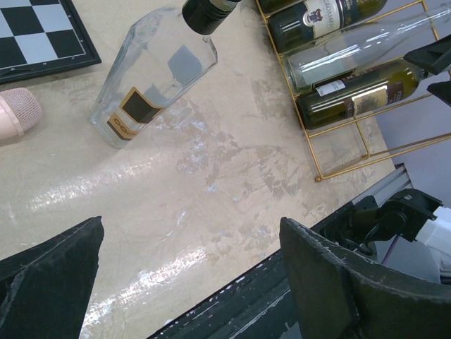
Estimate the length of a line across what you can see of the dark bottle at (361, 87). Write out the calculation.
True size ≈ 7.0 cm
Edges: (357, 74), (370, 111)
Size in pixels = sqrt((370 - 357)^2 + (111 - 74)^2) = 39 px
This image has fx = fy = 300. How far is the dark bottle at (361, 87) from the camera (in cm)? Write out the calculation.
Distance from the camera = focal length * true size / size in pixels = 300 * 7.0 / 39 = 53.8 cm
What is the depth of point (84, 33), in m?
0.40
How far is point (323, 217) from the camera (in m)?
0.59
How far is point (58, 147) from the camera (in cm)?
36.8
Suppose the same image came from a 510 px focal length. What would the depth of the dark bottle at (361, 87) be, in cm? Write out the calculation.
Distance from the camera = focal length * true size / size in pixels = 510 * 7.0 / 39 = 91.5 cm
